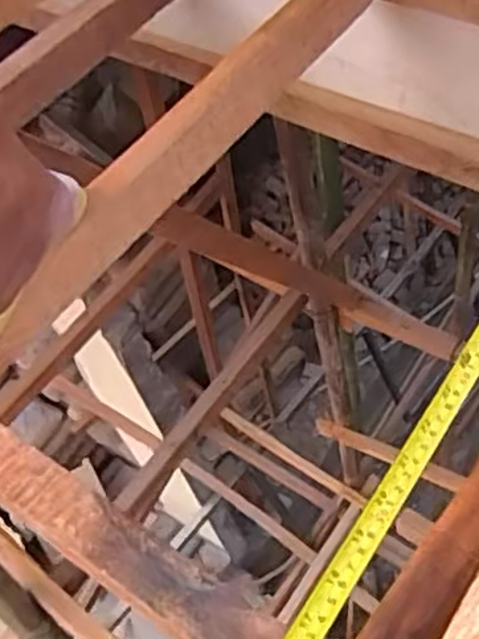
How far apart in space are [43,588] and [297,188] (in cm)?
98.8

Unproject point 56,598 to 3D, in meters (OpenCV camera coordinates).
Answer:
(-0.322, 0.501, 1.434)

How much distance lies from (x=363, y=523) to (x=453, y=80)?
669 mm

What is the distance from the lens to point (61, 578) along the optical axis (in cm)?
161.2

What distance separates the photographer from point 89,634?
142.7cm

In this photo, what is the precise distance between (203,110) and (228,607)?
0.452 metres

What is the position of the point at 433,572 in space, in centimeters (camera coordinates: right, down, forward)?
(12.4, 16.0, 47.2)

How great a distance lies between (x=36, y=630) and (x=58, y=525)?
1.146m

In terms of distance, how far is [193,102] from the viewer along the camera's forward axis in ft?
2.343

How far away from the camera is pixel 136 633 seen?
174.2cm

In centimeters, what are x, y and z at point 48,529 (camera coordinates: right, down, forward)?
(-11.4, 12.8, 48.6)

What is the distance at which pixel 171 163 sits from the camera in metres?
0.687

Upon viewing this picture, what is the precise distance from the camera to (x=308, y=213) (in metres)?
1.815

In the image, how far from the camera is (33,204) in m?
0.556

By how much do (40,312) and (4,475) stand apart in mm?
176

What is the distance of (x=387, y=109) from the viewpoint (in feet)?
3.284

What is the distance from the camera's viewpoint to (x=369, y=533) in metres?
0.406

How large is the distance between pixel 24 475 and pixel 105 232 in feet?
0.787
